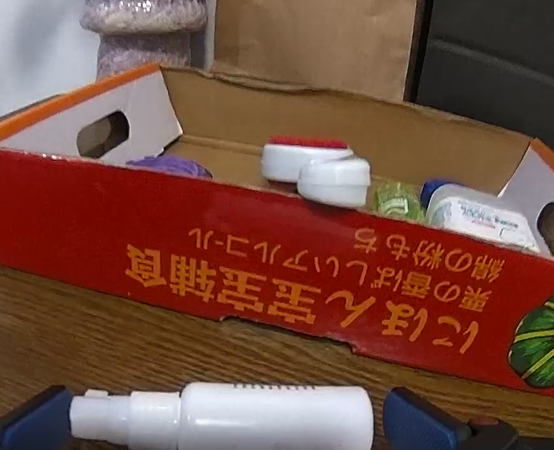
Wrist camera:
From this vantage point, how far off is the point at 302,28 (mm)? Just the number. 432
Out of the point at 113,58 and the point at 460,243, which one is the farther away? point at 113,58
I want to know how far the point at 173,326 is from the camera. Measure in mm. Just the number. 205
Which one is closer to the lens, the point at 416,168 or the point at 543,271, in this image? point at 543,271
